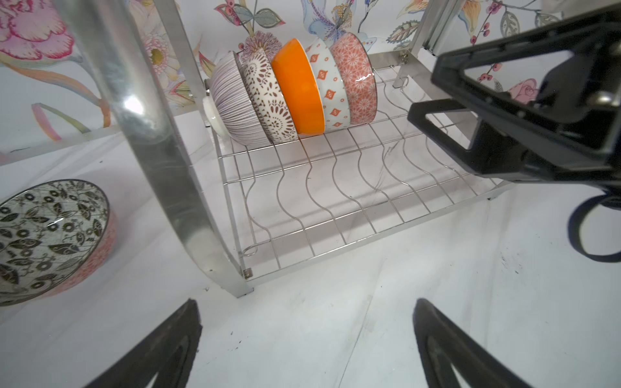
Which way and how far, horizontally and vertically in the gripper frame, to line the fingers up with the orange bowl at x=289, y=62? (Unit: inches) Left by 0.7in, up by 3.8in
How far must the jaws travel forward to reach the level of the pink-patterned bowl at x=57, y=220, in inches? Around 6.0in
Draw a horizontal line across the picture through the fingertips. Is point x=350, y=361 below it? Yes
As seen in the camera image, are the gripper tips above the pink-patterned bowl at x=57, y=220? No
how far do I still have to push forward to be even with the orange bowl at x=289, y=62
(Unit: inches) Around 8.7in
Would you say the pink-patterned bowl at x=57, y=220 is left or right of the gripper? Left
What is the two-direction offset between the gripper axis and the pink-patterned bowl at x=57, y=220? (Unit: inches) Left by 11.3in, down by 2.2in
